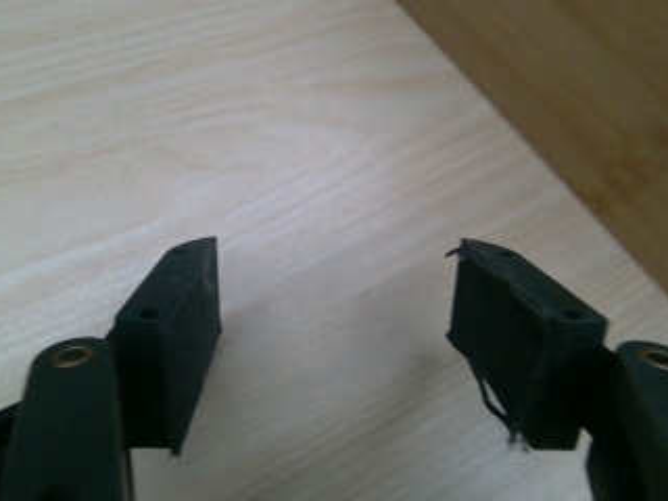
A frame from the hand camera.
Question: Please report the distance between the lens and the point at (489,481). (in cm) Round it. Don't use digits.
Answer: ten centimetres

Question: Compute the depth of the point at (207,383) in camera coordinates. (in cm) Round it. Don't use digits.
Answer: ten centimetres

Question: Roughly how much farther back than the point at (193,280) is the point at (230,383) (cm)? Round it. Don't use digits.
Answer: three centimetres

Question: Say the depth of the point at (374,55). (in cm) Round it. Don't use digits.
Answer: sixteen centimetres

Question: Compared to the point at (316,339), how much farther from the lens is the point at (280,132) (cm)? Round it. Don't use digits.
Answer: three centimetres

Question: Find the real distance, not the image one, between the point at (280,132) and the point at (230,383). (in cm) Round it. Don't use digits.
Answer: eight centimetres

